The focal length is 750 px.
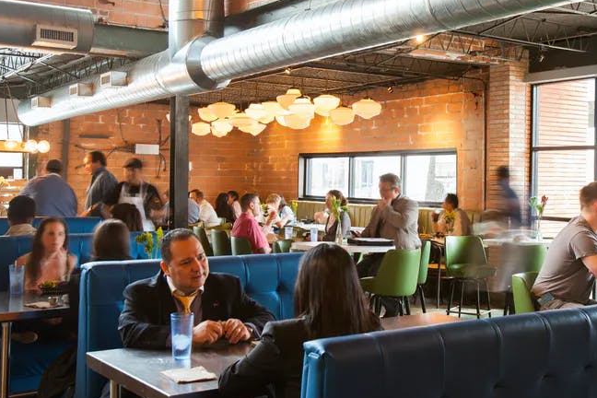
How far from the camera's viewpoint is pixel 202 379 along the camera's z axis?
2.45 m

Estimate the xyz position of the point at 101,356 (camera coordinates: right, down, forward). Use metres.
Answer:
(-0.74, 0.59, 2.87)

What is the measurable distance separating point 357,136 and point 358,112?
178 inches

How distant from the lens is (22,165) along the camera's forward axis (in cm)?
1470

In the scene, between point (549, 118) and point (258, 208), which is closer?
point (258, 208)

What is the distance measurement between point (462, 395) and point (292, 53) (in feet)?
13.9

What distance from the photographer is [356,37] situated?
5.27 m

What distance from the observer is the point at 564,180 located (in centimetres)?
1050

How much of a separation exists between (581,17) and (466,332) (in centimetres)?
759

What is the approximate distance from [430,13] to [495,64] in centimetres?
624

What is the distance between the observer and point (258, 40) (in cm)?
613

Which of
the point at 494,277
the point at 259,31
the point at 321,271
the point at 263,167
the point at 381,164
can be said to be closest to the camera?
the point at 321,271

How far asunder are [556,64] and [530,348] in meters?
8.79

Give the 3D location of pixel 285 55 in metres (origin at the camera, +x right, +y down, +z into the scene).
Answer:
(-0.11, -1.15, 6.00)

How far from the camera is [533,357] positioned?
86.2 inches

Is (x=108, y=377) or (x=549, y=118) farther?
(x=549, y=118)

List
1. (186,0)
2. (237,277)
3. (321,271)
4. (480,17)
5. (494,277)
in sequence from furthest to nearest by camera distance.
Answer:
(494,277)
(186,0)
(480,17)
(237,277)
(321,271)

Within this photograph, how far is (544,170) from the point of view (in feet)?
34.7

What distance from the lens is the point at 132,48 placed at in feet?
27.1

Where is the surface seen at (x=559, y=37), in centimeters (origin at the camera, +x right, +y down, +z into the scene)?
(351, -217, 994)

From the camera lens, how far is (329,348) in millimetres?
1837

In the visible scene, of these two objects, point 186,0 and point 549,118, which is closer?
point 186,0

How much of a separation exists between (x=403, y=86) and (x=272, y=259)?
9226 mm
